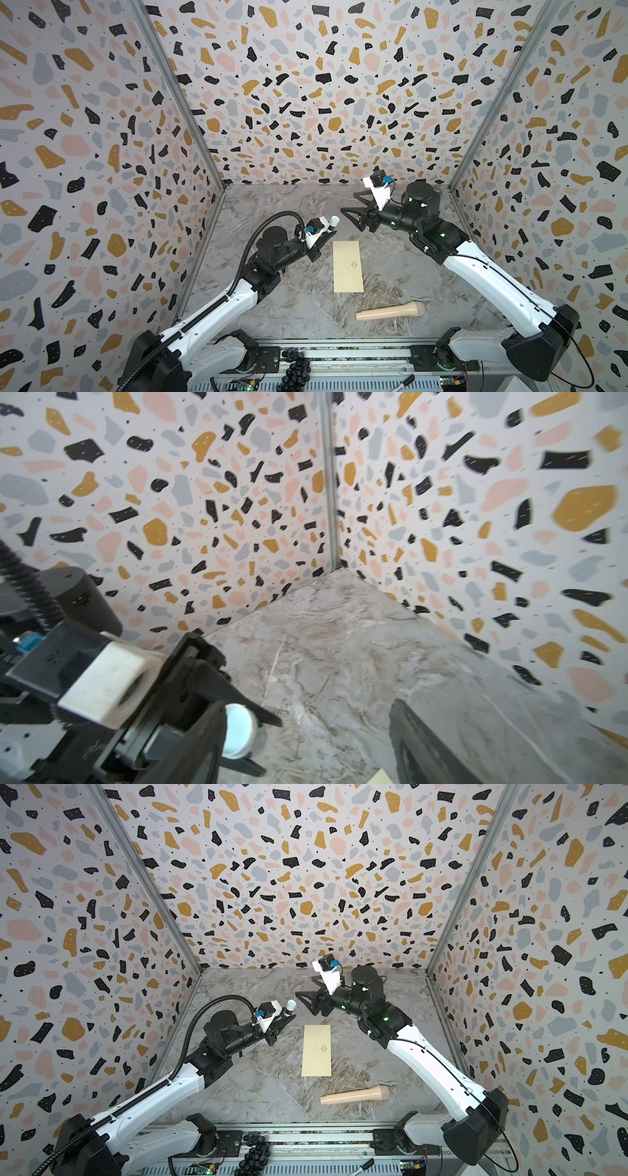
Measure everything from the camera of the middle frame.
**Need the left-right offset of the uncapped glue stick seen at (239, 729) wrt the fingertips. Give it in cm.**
left 3.7

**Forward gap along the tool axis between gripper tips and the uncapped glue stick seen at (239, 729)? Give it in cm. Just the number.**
1.5

